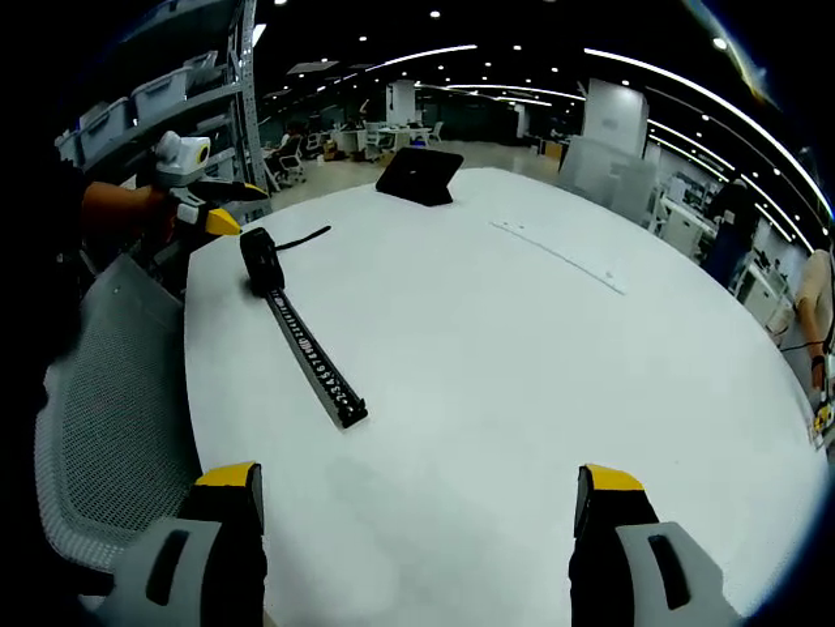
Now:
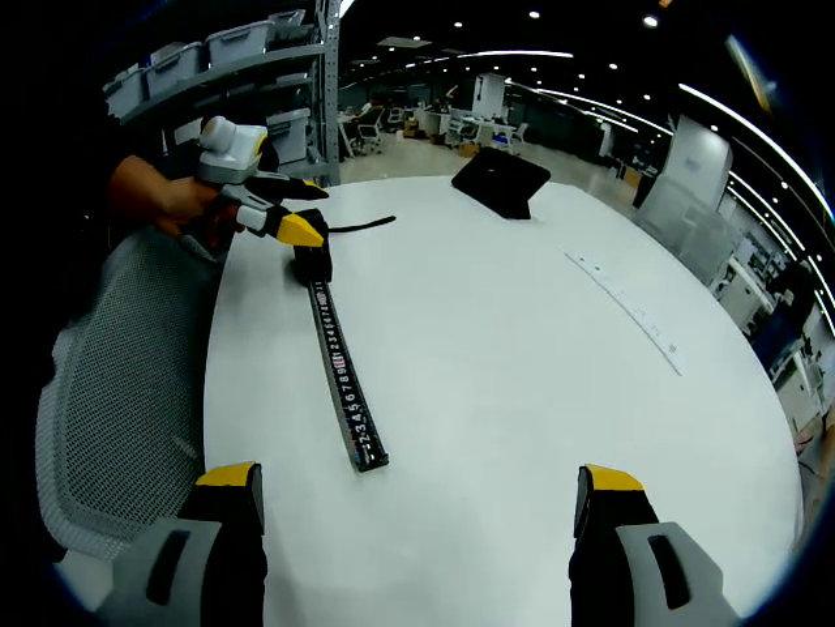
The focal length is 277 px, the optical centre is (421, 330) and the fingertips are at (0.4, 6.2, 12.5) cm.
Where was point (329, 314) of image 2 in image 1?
[289, 313]
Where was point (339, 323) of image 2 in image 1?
[300, 317]
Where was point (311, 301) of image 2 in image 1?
[270, 306]
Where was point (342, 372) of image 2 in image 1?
[317, 363]
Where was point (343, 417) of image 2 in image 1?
[328, 400]
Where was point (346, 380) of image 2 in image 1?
[323, 369]
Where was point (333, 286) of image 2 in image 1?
[288, 291]
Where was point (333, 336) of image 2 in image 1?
[299, 332]
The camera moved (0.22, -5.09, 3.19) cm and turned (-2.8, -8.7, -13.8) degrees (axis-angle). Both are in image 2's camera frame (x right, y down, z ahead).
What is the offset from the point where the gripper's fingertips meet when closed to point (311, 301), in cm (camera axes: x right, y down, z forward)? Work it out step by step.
In image 1: (270, 306)
Lens distortion: too large to triangulate
Depth: about 31.3 cm
Right of the camera: about -13.2 cm
Down from the camera: about -3.6 cm
From the fingertips = (right, down, depth) - fingertips = (-13.2, -3.6, 31.3) - (0.4, 6.2, 12.5) = (-13.6, -9.8, 18.8) cm
Would closing now pinch that exact spot? no
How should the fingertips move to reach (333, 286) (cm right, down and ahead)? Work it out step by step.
In image 1: (288, 291)
Lens distortion: too large to triangulate
Depth: about 33.2 cm
Right of the camera: about -11.0 cm
Down from the camera: about -5.5 cm
From the fingertips = (right, down, depth) - fingertips = (-11.0, -5.5, 33.2) - (0.4, 6.2, 12.5) = (-11.4, -11.7, 20.7) cm
Would closing now pinch that exact spot? no
